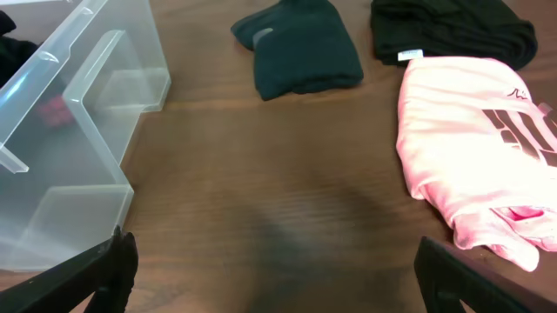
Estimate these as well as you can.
- the dark cloth at pixel (x=447, y=27) offset from gripper (L/R): Right by 18.5 cm
- gripper line to the dark cloth at pixel (x=447, y=27), vertical (wrist cam): Up by 7.2 cm
- TCP advance needed to reach the dark cloth at pixel (x=447, y=27): 26.5 cm
